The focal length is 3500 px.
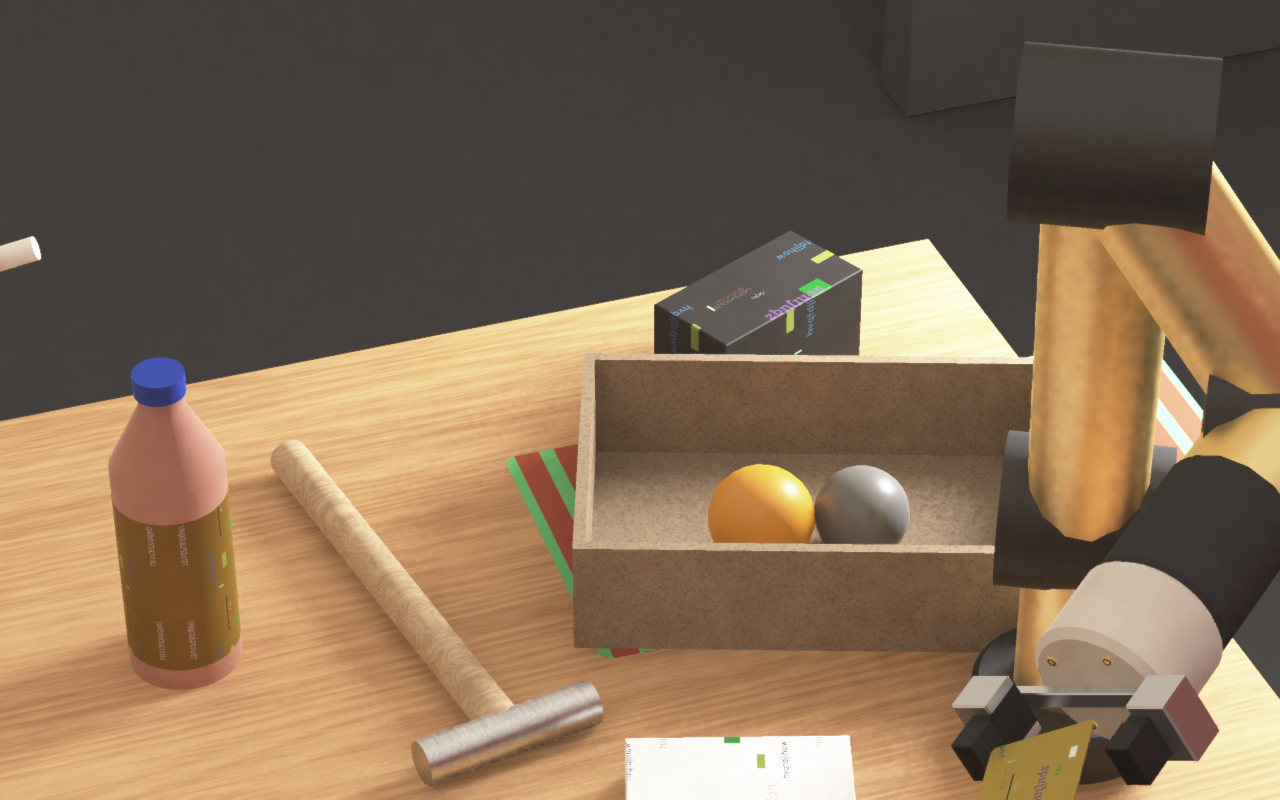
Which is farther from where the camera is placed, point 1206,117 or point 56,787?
point 56,787

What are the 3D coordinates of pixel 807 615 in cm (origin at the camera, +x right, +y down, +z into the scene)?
(9.9, 12.7, 206.8)

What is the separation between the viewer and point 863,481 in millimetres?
2118

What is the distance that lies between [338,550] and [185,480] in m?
0.192

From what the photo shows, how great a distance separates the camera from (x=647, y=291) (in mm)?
3903

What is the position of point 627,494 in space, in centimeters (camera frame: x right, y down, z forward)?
(-0.8, 6.0, 220.4)

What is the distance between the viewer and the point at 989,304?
388.0 cm

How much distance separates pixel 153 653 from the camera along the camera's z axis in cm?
204.4

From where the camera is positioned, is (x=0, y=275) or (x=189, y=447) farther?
(x=0, y=275)

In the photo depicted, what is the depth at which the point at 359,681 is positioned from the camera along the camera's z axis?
2062 mm

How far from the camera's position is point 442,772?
1.975 m

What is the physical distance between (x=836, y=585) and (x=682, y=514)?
6.46 inches

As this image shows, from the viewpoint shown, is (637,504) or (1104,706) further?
(637,504)

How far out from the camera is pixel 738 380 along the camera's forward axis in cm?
220.6

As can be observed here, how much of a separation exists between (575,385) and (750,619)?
29.5 centimetres

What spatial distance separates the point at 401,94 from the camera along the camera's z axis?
4.254 m

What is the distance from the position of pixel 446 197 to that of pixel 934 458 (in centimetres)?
189.5

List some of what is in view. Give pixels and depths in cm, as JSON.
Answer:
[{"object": "bottle", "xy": [174, 537], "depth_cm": 199.1}, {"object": "ball", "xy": [862, 508], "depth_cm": 211.0}]
